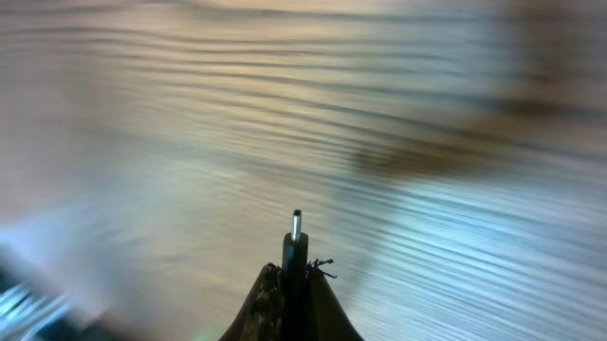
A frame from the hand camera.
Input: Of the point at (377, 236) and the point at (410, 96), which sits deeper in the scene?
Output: the point at (377, 236)
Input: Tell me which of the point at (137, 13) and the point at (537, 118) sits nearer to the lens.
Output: the point at (537, 118)
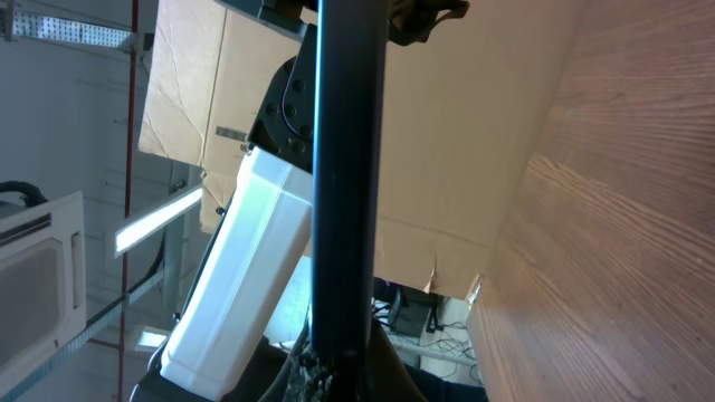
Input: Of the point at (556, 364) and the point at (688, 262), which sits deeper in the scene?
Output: the point at (556, 364)
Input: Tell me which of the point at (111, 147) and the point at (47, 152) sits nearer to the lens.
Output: the point at (47, 152)
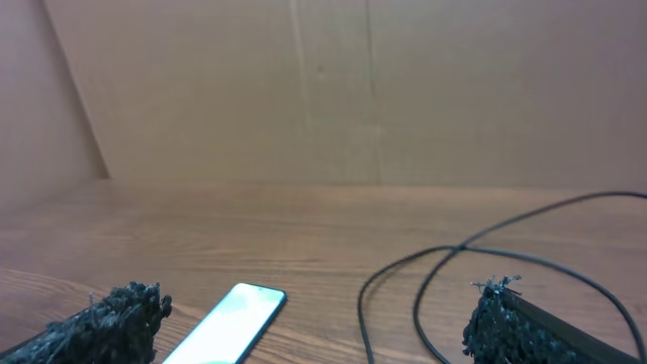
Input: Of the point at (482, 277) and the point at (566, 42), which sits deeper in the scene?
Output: the point at (566, 42)
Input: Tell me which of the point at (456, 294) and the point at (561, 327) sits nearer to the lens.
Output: the point at (561, 327)
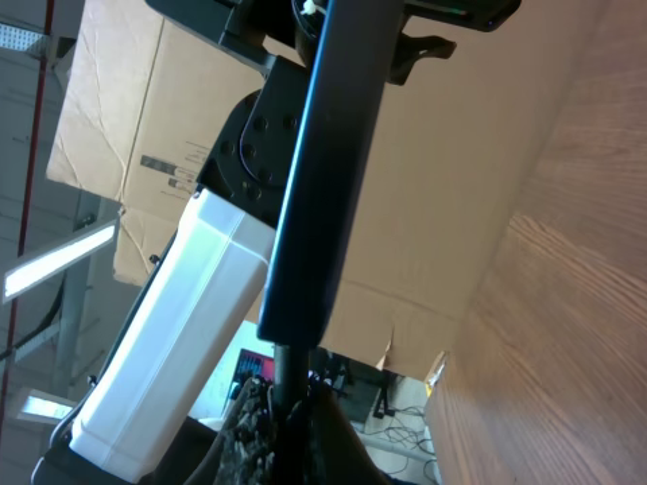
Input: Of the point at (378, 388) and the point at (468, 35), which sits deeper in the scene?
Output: the point at (378, 388)
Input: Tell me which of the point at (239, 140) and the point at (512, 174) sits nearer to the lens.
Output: the point at (239, 140)
